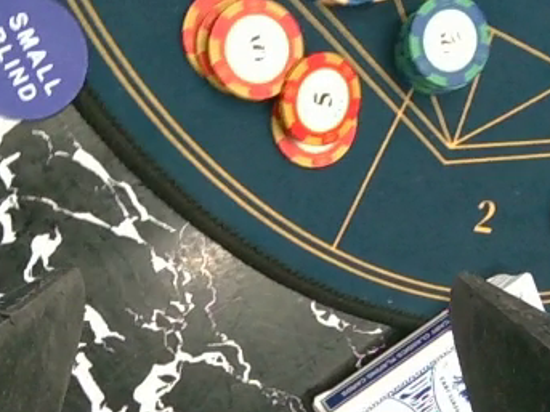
The depth of the spot at (414, 188) is 30.2 cm.
In the depth comparison of the spot at (292, 90) and the spot at (485, 369), the closer one is the spot at (485, 369).
From where the picture was taken, the spot at (315, 207) is about 28.6 cm away.
The segment joining the spot at (485, 369) and the spot at (165, 393) has a length of 18.7 cm.
In camera coordinates, the spot at (202, 8) has a depth of 25.5 cm.
The distance between the camera and the spot at (165, 393) comes out to 28.0 cm.
The real-world distance between the spot at (215, 220) and the spot at (292, 90) is approximately 6.4 cm.
The distance of the spot at (414, 188) from the spot at (315, 207) is about 5.2 cm.
